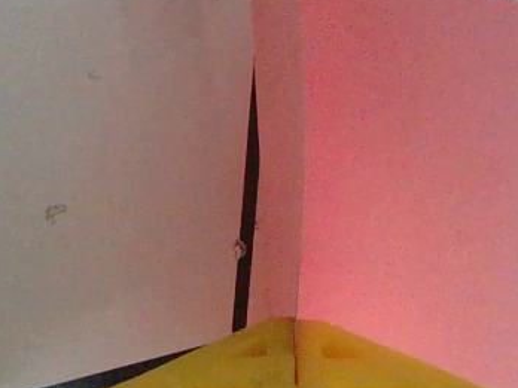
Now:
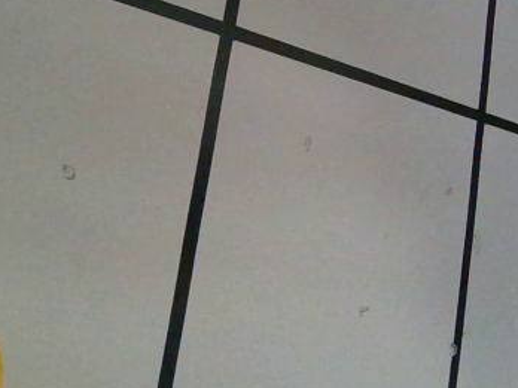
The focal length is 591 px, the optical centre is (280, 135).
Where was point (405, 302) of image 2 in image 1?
[144, 187]
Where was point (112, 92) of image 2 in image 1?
out of view
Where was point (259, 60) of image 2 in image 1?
out of view
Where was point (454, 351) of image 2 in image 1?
[242, 251]
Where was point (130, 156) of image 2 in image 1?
out of view
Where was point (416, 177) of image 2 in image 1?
out of view
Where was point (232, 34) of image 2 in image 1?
out of view
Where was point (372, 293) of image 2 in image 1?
[72, 180]
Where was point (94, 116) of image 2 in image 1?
out of view
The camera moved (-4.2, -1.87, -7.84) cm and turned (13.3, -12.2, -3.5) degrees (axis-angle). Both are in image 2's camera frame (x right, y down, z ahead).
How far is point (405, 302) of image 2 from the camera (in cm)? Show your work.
In image 1: (144, 187)
Lens distortion: small
Without the rotation = (144, 187) rotated by (-13.3, 12.2, 3.5) degrees = (262, 323)
Parallax in x = 262 - 405 = -143 px
Pixels from centre = 262 - 280 = -18 px
Depth = (focal length · move right - pixels from centre · move ahead) / parallax = (591 · (-4.2) - (-18) · (-7.84)) / (-143) = (-2482.2 - 141.12) / (-143) = -2623.32 / (-143) = 18.3 cm
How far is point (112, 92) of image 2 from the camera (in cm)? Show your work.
In image 1: out of view, so can't triangulate
Depth ≈ 13.9 cm
